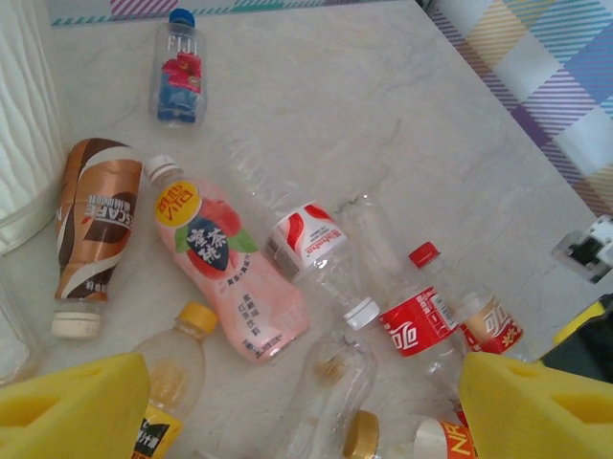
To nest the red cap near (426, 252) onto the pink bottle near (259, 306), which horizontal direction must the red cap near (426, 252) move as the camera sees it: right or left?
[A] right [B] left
[B]
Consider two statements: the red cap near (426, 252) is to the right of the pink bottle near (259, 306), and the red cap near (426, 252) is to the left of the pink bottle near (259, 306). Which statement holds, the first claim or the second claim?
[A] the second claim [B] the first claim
[B]
